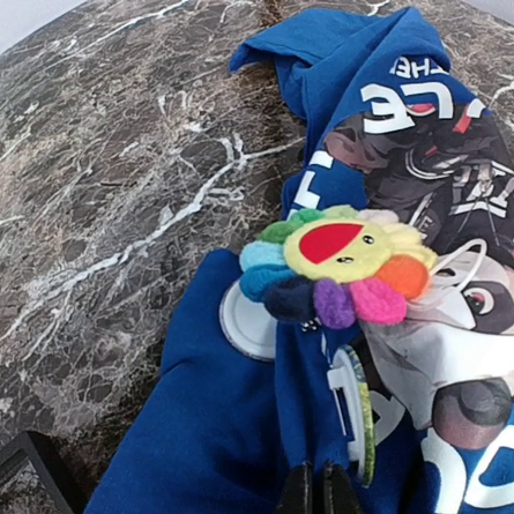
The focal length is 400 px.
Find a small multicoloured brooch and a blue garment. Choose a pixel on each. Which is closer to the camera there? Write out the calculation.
Small multicoloured brooch: pixel (341, 265), depth ≈ 13.5 cm
Blue garment: pixel (402, 141), depth ≈ 19.0 cm
Depths: 13.5 < 19.0
Closer: small multicoloured brooch
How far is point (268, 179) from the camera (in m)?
0.232
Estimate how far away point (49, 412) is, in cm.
16.3
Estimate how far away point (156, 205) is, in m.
0.221
